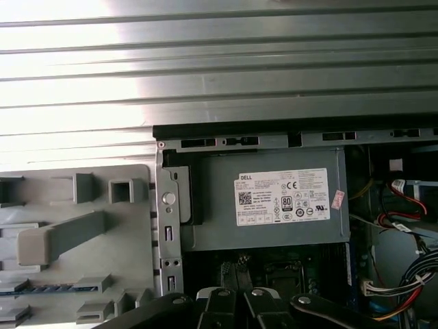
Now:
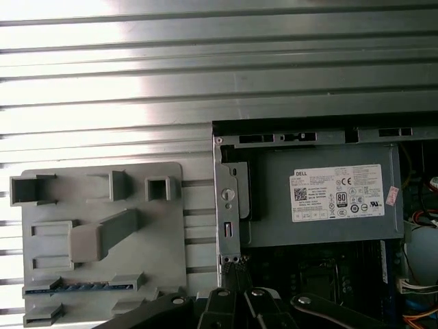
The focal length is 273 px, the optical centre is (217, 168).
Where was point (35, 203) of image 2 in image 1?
[0, 205]
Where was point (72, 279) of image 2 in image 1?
[40, 281]
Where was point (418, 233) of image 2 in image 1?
[386, 235]
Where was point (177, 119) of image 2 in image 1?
[146, 121]
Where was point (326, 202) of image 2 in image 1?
[271, 206]
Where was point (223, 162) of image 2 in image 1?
[164, 166]
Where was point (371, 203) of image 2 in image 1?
[316, 207]
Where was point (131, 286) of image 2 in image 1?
[96, 288]
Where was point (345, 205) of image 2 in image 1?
[291, 209]
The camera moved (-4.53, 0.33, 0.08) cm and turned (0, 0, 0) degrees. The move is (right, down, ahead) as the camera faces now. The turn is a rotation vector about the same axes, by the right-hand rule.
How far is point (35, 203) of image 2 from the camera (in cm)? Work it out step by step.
In image 1: (0, 205)
Lens distortion: too large to triangulate
Depth ≈ 32.8 cm
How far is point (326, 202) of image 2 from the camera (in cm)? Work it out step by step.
In image 1: (271, 206)
Lens distortion: small
Without the rotation = (271, 206) rotated by (0, 0, 0) degrees = (271, 206)
Disparity in x = 271 − 326 = -55 px
Pixels from centre = 271 − 217 = 54 px
Depth = (focal length × move right − pixels from centre × move ahead) / disparity = (273 × (-4.53) − 54 × 0.08) / (-55) = (-1236.69 − 4.32) / (-55) = -1241.01 / (-55) = 22.6 cm
